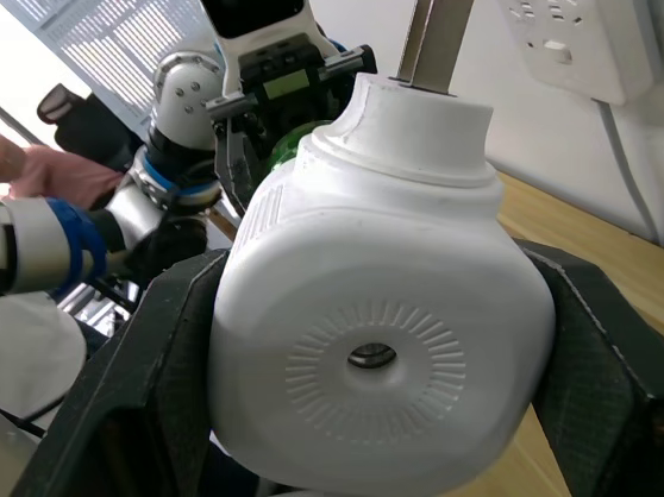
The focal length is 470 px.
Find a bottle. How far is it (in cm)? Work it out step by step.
Pixel: (380, 341)
Endpoints: (233, 252), (550, 341)
Size in pixels = sqrt((550 - 233)^2 + (341 - 252)^2) = 329 px
Real size ≈ 5.4 cm
Depth = focal length * real size / size in pixels = 470 * 5.4 / 329 = 7.7 cm
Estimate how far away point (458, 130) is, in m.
0.073
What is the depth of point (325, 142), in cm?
8.0
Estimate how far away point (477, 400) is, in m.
0.078
